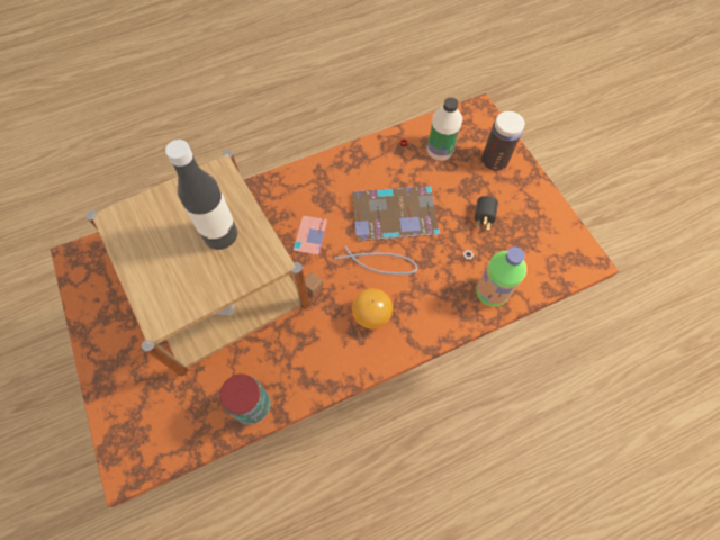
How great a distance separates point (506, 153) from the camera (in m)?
1.07

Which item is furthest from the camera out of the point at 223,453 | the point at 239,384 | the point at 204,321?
the point at 204,321

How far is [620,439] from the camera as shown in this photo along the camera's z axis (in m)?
1.55

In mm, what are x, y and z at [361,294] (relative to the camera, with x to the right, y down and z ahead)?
(3, 46, 937)

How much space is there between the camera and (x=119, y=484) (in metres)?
0.85

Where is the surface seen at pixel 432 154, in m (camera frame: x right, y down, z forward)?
(0.166, -0.264, 1.139)

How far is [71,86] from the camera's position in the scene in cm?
215.3

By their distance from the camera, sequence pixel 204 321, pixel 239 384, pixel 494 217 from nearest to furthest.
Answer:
1. pixel 239 384
2. pixel 204 321
3. pixel 494 217

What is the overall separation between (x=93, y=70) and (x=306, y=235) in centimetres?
175.2

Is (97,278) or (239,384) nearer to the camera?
(239,384)

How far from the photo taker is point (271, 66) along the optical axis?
221.1 centimetres

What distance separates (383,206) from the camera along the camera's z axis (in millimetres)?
1078

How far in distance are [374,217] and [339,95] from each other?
1.26 metres

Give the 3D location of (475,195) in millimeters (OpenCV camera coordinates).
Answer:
(256, -166, 1105)

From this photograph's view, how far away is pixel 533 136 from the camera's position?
2.06 m

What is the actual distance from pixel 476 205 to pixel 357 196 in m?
0.26

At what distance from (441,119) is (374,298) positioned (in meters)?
0.41

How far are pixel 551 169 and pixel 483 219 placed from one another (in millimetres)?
1100

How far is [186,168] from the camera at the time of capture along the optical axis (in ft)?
2.20

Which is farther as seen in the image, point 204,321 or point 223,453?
point 204,321

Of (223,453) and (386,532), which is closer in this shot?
(223,453)

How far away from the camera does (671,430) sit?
156.6cm

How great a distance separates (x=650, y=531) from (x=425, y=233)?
3.823ft
